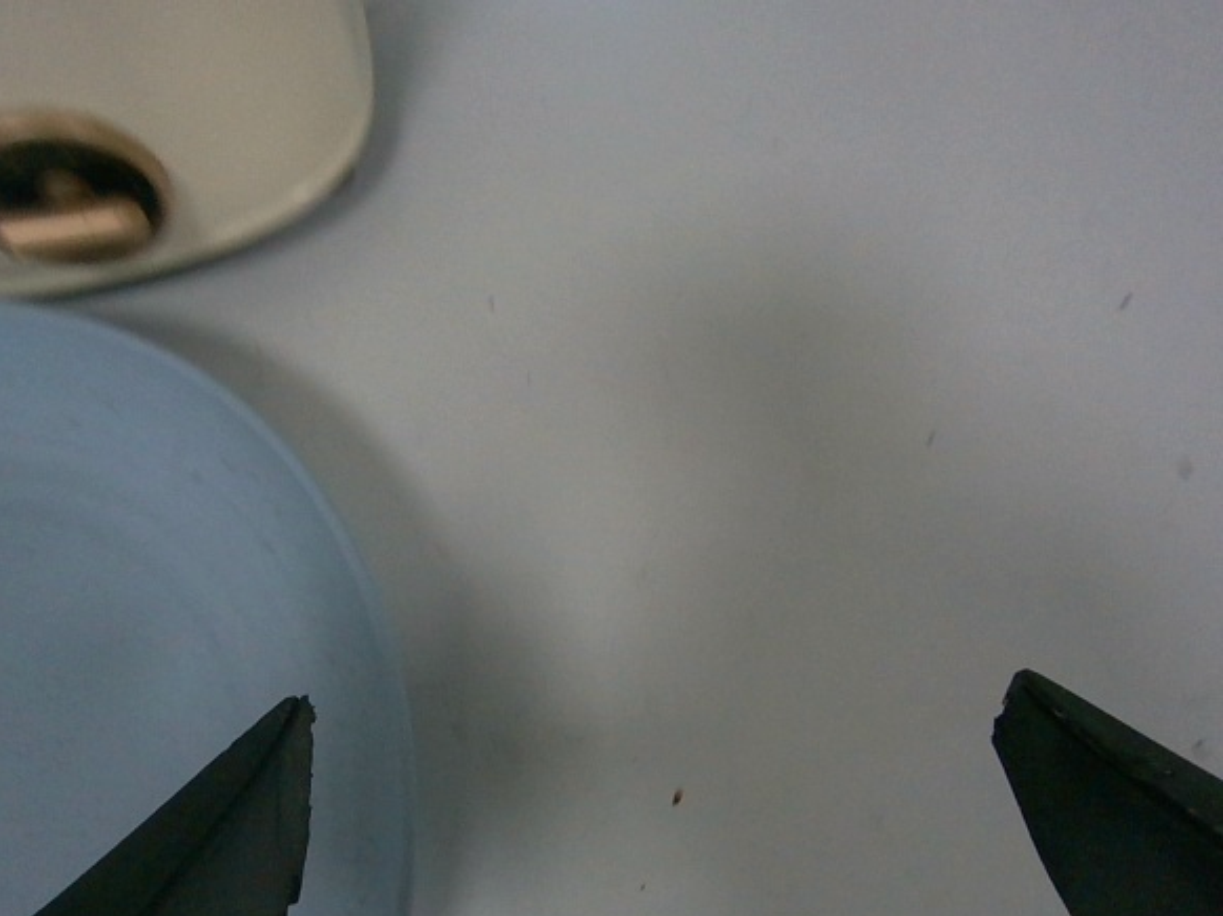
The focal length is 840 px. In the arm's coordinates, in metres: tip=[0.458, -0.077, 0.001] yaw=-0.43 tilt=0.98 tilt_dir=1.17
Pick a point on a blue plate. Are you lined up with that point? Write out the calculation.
Blue plate: at (118, 568)
Spot straight below the gripper: (604, 799)
Offset right in the picture: about -0.117 m
Offset up in the picture: about 0.051 m
Picture right, in the arm's axes = (cos(yaw), sin(yaw)) = (cos(-0.43), sin(-0.43)) = (0.909, -0.417)
Picture up, in the arm's axes = (-sin(yaw), cos(yaw)) = (0.417, 0.909)
Move = offset right * picture right + offset up * picture up = -0.117 * (0.909, -0.417) + 0.051 * (0.417, 0.909) = (-0.085, 0.095) m
New position = tip + move = (0.458, -0.077) + (-0.085, 0.095) = (0.373, 0.018) m
Distance to move = sqrt((-0.085)^2 + 0.095^2) = 0.127 m
Lined up (within 0.02 m)? 0.127 >= 0.02, so no
